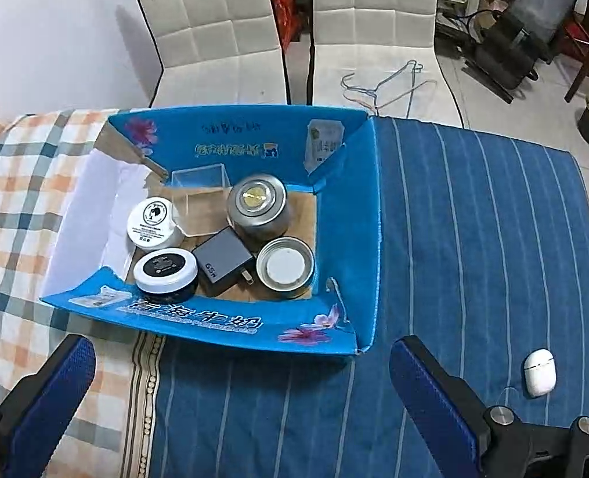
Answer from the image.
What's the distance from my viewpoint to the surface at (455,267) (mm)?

417 mm

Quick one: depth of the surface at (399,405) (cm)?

36.3 cm

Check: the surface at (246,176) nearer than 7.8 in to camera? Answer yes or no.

no

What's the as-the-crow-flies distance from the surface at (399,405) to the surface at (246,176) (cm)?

32.9 cm

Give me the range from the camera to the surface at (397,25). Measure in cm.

93.7 cm

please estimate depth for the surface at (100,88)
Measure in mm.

975 mm

